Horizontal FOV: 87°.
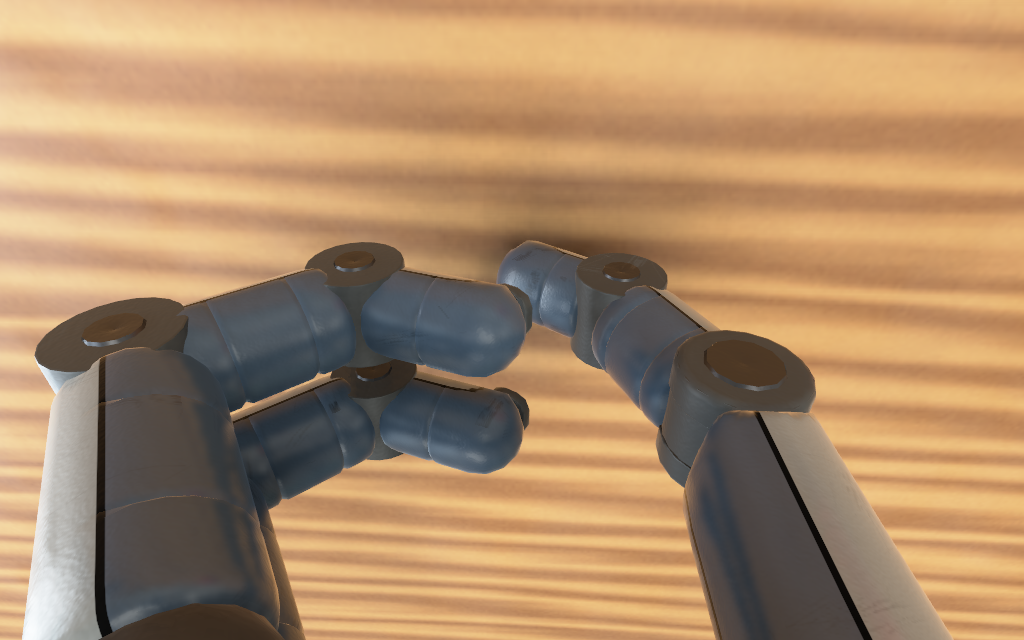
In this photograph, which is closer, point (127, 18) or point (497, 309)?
point (497, 309)

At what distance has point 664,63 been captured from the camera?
10.7 cm

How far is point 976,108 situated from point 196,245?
17.6 centimetres

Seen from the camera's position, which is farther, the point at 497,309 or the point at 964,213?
the point at 964,213

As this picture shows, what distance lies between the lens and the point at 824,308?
0.138 meters

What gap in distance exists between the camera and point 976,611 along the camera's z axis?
0.213m

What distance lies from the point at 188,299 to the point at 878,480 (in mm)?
213

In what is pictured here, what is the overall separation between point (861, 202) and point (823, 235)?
0.010m

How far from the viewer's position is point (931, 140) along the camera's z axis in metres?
0.114

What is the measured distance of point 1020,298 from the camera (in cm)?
13.4

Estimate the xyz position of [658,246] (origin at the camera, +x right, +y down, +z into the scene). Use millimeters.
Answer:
(35, -18, 130)

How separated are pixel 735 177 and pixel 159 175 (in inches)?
5.14

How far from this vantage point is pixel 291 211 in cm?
12.8

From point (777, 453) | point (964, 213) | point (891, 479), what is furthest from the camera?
point (891, 479)

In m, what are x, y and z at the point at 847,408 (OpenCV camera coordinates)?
(0.097, 0.026, 0.156)

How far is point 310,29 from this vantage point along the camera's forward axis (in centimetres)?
10.6

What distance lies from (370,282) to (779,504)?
0.208 ft

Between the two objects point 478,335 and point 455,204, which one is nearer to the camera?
point 478,335

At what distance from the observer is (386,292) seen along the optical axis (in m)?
0.085

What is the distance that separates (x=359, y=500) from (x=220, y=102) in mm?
131

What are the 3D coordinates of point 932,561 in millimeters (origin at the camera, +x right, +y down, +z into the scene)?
(153, 88, 195)

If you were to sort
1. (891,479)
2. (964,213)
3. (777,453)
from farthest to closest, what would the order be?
1. (891,479)
2. (964,213)
3. (777,453)

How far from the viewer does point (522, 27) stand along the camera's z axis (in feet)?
0.343
